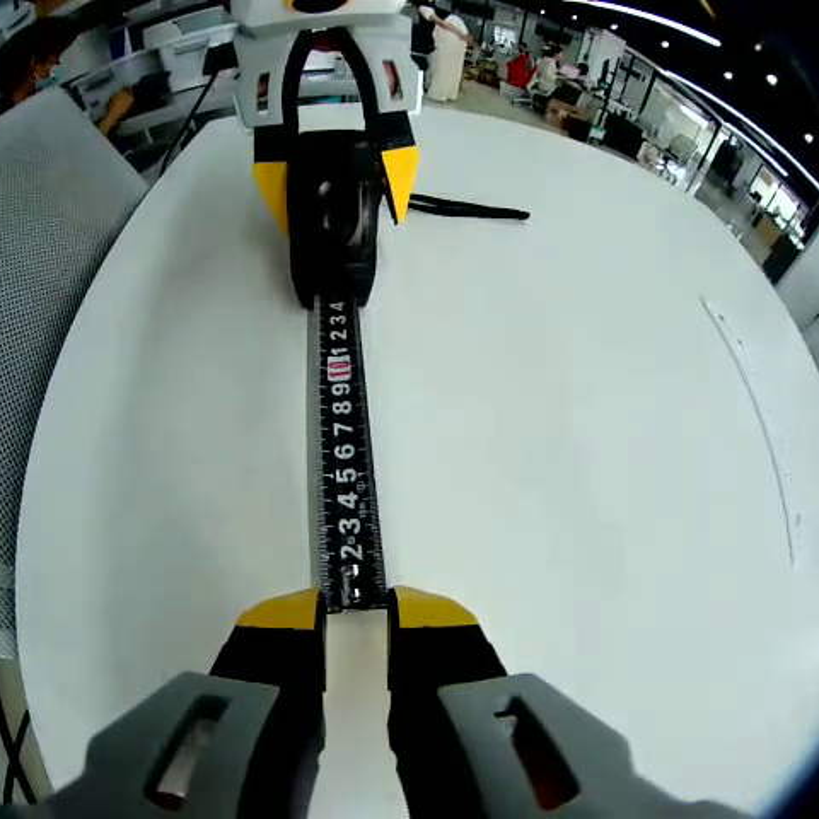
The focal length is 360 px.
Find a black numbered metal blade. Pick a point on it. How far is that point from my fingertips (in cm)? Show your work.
Where the fingertips would meet: at (370, 587), depth ~ 12.5 cm
Black numbered metal blade: at (348, 529), depth ~ 12.9 cm
Forward = object depth - fingertip depth = 12.9 - 12.5 = 0.4 cm
Right of the fingertips ~ -0.8 cm
Down from the fingertips ~ -2.2 cm
Total distance = sqrt(forward**2 + right**2 + down**2) = sqrt(0.4**2 + (-0.8)**2 + (-2.2)**2) = 2.4 cm
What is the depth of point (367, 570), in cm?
12.2
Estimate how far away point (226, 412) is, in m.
0.162
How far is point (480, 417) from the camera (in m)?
0.164
